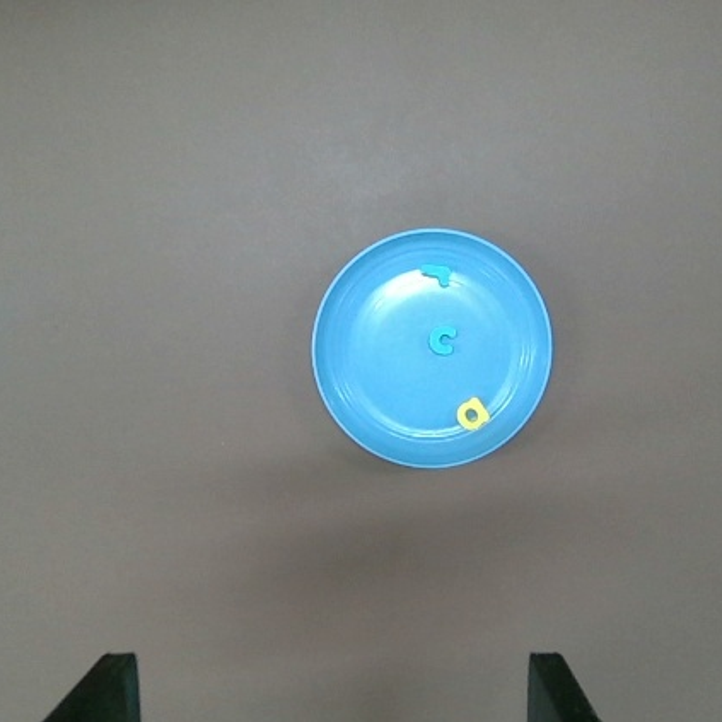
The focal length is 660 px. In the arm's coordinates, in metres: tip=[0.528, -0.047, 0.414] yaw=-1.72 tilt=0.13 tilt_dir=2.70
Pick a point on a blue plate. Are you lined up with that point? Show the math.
Blue plate: at (369, 362)
Where the gripper would land: (382, 388)
Gap right in the picture ≈ -0.010 m
Gap up in the picture ≈ 0.023 m
Picture right, in the arm's axes = (cos(yaw), sin(yaw)) = (cos(-1.72), sin(-1.72)) = (-0.149, -0.989)
Picture up, in the arm's axes = (-sin(yaw), cos(yaw)) = (0.989, -0.149)
Move = gap right × picture right + gap up × picture up = -0.010 × (-0.149, -0.989) + 0.023 × (0.989, -0.149) = (0.024, 0.006) m
Target = tip + move = (0.528, -0.047) + (0.024, 0.006) = (0.552, -0.041) m
Length of the move = √(0.024² + 0.006²) = 0.025 m
Lined up (within 0.02 m)? 0.025 ≥ 0.02, so no
